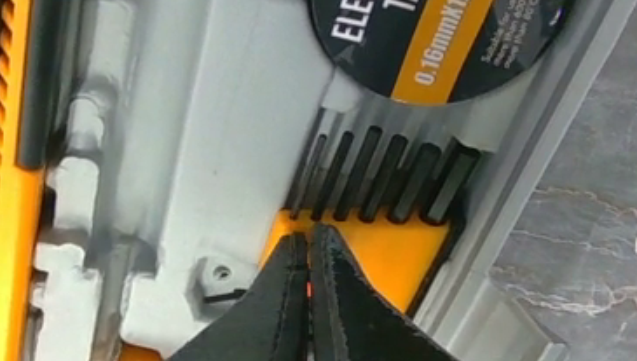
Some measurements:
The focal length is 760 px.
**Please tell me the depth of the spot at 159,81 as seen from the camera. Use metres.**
0.142 metres

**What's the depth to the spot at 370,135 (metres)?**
0.141 metres

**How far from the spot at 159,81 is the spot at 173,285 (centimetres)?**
4.6 centimetres

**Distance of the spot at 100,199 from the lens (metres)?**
0.155 metres

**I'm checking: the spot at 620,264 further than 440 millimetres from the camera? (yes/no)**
no

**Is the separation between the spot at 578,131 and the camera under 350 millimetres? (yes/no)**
yes

